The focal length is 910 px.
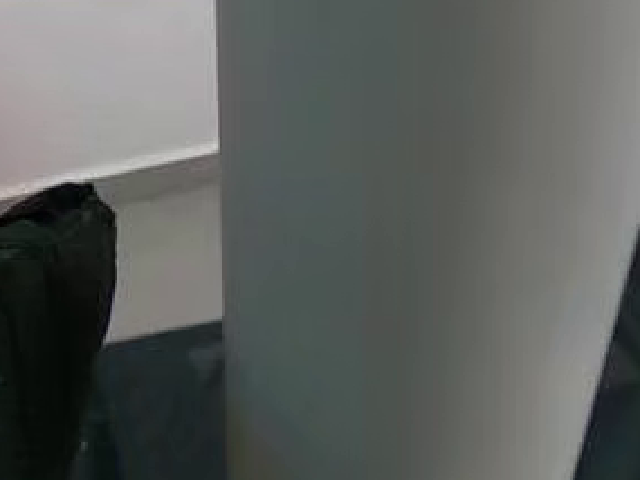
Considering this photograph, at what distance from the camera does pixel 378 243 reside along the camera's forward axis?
0.081 meters

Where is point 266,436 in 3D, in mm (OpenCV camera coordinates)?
(-6, 20, 99)

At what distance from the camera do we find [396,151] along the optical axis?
7.6cm

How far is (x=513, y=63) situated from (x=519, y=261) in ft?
0.068

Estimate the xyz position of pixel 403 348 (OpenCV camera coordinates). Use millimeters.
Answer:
(8, 10, 86)

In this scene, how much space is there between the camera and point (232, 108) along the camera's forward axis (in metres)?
0.088

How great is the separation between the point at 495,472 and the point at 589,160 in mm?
34

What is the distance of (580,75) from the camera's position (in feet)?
0.249

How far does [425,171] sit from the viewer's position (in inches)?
3.02

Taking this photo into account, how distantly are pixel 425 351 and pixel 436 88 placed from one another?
0.026 metres

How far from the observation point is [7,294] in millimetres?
78

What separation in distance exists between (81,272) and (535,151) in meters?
0.045

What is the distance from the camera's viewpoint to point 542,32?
71 millimetres

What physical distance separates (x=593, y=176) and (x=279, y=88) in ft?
0.100

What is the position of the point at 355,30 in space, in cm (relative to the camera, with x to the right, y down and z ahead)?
(0.3, -1.7, 7.1)

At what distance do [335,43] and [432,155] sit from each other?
12mm

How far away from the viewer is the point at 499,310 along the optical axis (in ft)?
0.282

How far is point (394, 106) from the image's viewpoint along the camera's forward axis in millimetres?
74
